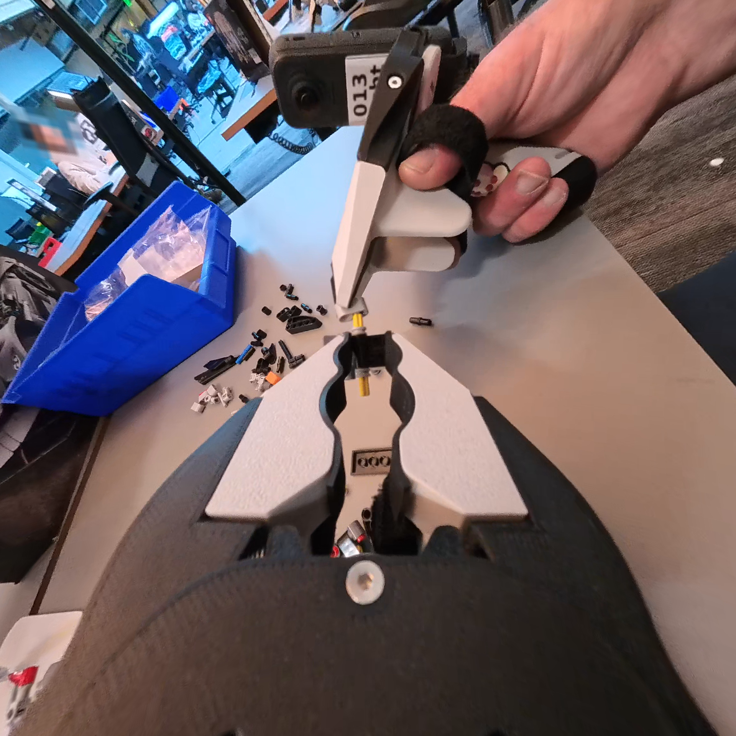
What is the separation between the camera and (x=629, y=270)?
16.9cm

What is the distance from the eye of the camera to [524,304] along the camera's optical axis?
19.3cm

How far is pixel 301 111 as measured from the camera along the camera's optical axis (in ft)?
0.681

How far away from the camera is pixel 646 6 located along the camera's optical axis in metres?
0.128

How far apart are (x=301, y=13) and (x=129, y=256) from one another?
1.992 meters

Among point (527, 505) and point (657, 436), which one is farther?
point (657, 436)

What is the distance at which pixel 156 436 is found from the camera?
1.148 feet

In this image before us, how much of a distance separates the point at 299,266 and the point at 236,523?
1.077 ft

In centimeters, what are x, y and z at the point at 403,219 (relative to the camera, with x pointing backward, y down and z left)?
(-14.7, -7.1, -1.7)

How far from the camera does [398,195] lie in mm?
150

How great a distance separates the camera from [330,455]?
0.075m

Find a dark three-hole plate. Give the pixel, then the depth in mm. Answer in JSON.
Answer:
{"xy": [372, 462], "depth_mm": 197}

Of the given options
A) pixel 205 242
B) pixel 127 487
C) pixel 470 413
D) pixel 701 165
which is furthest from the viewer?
pixel 701 165

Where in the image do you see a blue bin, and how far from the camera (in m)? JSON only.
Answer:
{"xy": [119, 303], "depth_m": 0.300}

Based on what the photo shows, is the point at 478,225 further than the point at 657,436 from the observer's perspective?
Yes

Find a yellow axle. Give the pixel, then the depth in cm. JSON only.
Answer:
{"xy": [358, 320], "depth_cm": 14.7}

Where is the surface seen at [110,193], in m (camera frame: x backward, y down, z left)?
(-1.755, -0.993, 1.463)

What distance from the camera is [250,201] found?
533 millimetres

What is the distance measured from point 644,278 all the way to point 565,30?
3.258ft

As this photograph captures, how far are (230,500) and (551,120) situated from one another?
0.210 metres

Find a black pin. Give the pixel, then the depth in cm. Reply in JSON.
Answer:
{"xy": [420, 320], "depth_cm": 22.1}
